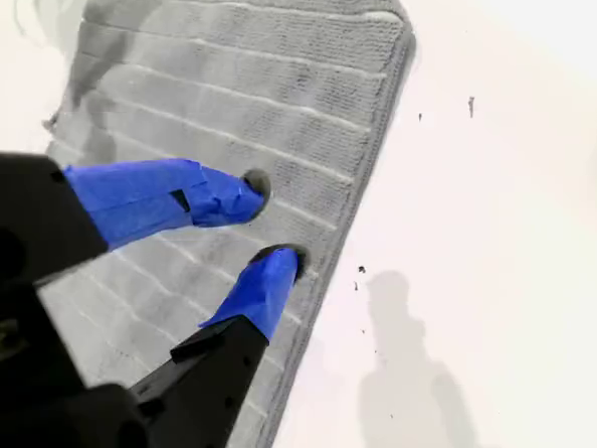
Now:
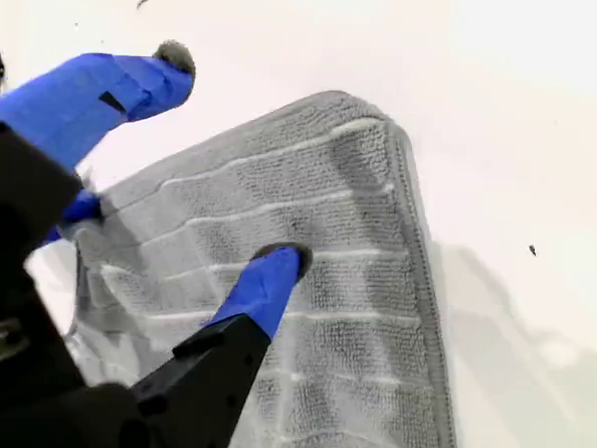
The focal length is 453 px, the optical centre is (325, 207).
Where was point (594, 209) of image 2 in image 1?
[472, 84]
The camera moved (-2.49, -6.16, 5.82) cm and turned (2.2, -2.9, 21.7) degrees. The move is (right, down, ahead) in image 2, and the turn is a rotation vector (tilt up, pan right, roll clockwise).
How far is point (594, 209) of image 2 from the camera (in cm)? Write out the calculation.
Same point in image 1: (472, 84)
Lens distortion: small
Without the rotation = (472, 84) rotated by (-2.2, 2.9, -21.7) degrees = (442, 51)
Shift in y = 51 - 209 = -158 px
Pixels from centre = 51 - 207 = -156 px
Depth = (focal length × move down - pixels from centre × move ahead) / shift = (453 × (-6.16) - (-156) × 5.82) / (-158) = (-2790.48 - (-907.92)) / (-158) = -1882.56 / (-158) = 11.9 cm
